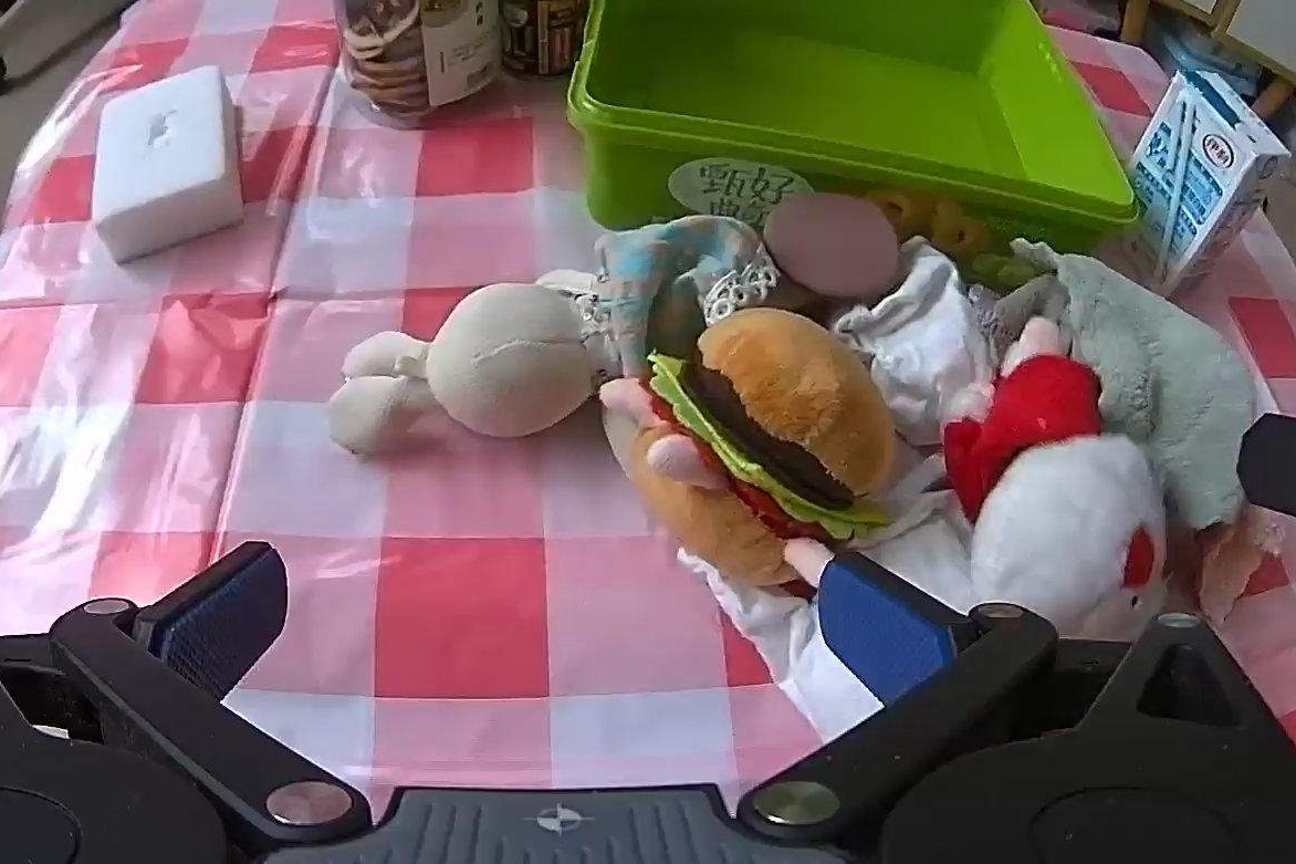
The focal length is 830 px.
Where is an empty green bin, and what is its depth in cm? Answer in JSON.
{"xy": [835, 63], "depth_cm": 44.7}
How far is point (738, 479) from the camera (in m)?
0.217
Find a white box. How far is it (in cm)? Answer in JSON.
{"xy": [167, 165], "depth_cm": 34.6}
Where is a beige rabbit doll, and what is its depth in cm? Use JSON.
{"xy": [493, 363], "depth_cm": 27.6}
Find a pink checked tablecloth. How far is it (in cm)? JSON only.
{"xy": [362, 485], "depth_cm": 28.7}
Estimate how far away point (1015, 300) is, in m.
0.272
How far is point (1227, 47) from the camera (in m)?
0.816
